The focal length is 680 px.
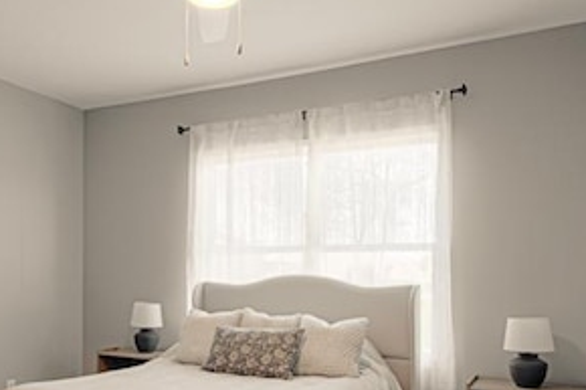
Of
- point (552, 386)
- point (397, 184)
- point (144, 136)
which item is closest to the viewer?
point (552, 386)

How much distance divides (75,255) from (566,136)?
12.4 feet

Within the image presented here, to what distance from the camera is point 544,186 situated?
164 inches

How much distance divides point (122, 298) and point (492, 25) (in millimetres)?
3322

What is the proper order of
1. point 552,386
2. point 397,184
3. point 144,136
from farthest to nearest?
point 144,136 → point 397,184 → point 552,386

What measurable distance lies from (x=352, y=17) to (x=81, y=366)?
356 cm

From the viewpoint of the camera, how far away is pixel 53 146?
5453 millimetres

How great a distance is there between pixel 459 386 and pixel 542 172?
1.36 meters

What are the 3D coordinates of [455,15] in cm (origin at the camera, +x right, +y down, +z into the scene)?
(89, -99, 409)

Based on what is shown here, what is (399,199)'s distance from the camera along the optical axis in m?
4.53

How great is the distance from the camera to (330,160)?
15.6ft

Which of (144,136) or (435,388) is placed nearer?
(435,388)

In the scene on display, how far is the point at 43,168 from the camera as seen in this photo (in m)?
5.32

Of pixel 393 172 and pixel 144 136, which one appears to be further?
pixel 144 136

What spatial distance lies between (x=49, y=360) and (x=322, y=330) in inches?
98.6

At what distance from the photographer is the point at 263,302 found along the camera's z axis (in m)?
4.66

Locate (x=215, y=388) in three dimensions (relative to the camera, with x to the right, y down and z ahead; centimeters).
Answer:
(-40, 99, 336)

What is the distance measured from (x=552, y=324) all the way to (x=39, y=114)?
3.98 metres

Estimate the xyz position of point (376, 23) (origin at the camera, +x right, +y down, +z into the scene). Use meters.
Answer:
(0.47, -0.97, 4.17)

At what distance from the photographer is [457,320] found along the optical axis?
4.26 m

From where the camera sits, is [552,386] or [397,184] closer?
[552,386]

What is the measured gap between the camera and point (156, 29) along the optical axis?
4.18m

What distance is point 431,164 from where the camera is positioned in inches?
176
